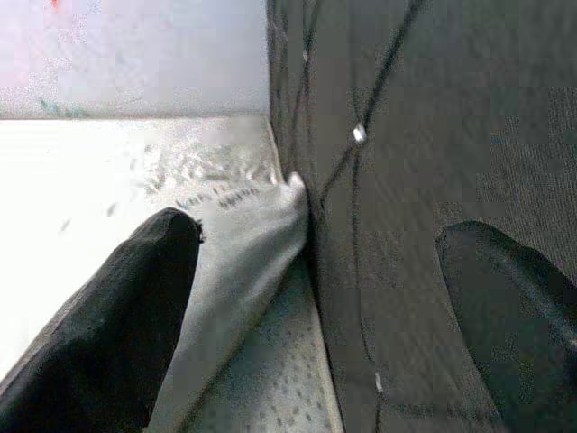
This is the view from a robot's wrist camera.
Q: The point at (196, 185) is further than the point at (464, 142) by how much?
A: 467 millimeters.
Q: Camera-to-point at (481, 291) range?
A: 82 millimeters.
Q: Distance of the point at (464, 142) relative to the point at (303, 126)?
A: 476 millimeters.
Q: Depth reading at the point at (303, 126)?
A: 631 millimeters.
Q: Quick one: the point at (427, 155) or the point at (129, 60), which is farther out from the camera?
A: The point at (129, 60).
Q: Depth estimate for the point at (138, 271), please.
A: 69 millimeters.
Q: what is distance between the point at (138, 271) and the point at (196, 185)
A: 587 millimeters.
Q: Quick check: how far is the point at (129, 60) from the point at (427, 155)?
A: 1324 millimeters.
